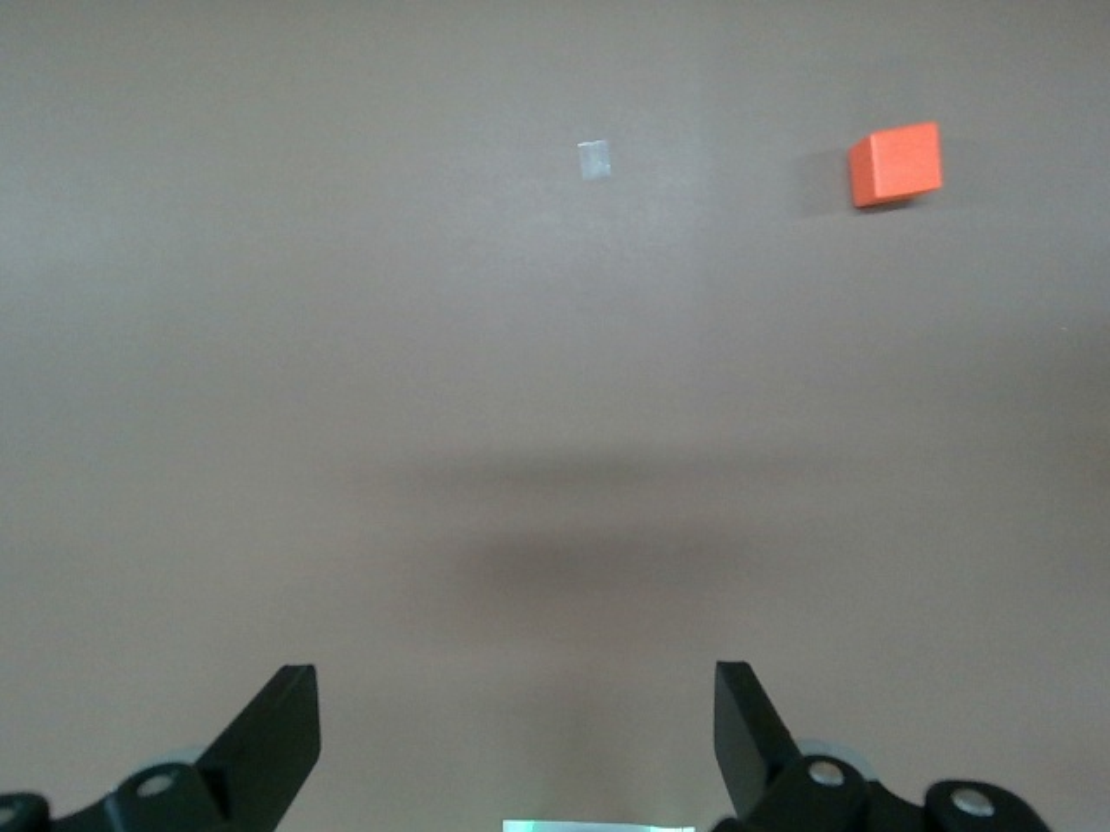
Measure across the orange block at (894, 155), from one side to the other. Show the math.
Actual span: about 5.3 cm
Edges: (889, 128), (902, 198)
Span in the image = sqrt((902 - 889)^2 + (198 - 128)^2) = 71 px
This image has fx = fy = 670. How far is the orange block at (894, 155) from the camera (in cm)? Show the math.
Distance from the camera = focal length * actual span / span in the image = 670 * 5.3 / 71 = 50.0 cm
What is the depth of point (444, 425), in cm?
61.1
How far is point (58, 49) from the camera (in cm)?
57.3
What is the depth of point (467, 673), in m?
0.654
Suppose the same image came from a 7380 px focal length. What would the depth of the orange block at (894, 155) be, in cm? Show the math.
Distance from the camera = focal length * actual span / span in the image = 7380 * 5.3 / 71 = 550.9 cm
